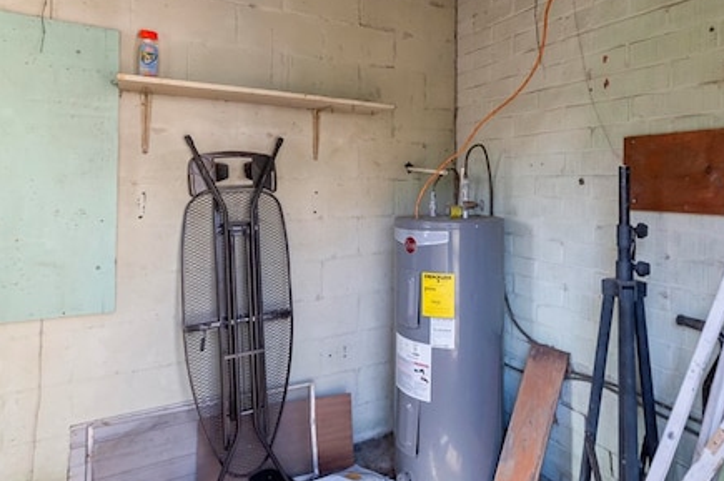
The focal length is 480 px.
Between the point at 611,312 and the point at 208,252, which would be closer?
the point at 611,312

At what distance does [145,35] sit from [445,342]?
173 cm

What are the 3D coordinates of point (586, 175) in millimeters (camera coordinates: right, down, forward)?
(919, -266, 1881)

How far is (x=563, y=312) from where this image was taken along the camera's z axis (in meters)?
2.05

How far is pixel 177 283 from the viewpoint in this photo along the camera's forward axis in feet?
7.06

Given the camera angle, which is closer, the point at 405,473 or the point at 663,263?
the point at 663,263

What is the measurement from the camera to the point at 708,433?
1.35 m

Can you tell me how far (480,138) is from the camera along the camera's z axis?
8.07 ft

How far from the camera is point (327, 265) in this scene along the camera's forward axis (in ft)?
7.95

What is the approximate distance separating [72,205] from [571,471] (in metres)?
2.31

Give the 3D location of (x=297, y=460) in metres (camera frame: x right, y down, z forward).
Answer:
(-0.29, 1.00, 2.36)

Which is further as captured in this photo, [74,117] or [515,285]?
[515,285]

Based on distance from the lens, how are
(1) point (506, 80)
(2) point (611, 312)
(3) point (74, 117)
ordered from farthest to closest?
(1) point (506, 80), (3) point (74, 117), (2) point (611, 312)

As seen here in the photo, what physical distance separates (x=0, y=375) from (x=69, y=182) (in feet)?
2.44

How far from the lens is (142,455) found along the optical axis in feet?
6.98

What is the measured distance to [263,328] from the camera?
2.22 meters

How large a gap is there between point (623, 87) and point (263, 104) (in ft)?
4.99

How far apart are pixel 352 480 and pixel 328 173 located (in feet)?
4.58

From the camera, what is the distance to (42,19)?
6.05 feet

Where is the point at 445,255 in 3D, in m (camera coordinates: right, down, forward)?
(0.34, 0.06, 1.95)

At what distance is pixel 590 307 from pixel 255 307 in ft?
4.62

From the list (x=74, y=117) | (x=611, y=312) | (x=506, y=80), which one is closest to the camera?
(x=611, y=312)

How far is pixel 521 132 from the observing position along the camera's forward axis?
218cm
